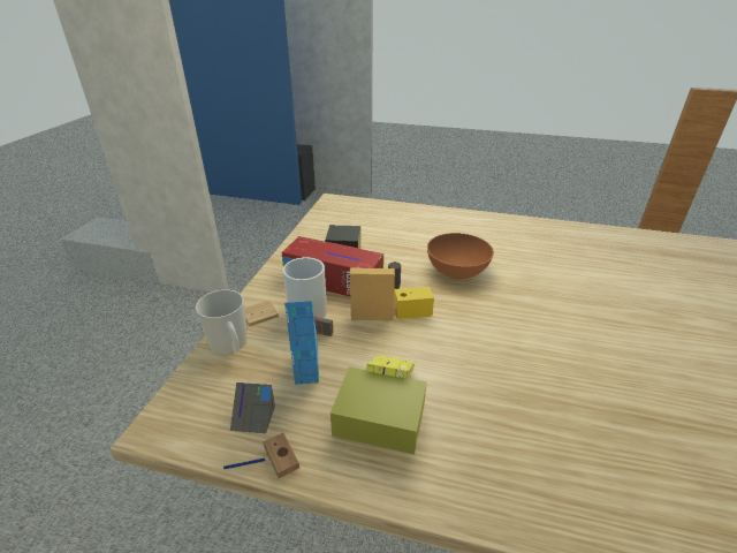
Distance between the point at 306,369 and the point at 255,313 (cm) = 23
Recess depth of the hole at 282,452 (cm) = 1
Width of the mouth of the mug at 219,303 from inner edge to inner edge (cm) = 8
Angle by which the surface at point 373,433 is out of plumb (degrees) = 0
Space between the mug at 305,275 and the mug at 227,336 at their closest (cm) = 9
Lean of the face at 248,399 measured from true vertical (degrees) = 47
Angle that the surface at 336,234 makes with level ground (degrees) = 1
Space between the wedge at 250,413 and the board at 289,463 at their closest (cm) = 2
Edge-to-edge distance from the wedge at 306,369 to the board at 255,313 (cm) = 11
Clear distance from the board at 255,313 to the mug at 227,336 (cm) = 2
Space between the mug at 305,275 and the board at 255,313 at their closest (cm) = 2
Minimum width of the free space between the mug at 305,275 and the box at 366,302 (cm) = 5
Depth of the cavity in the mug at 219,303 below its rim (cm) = 9
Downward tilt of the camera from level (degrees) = 34
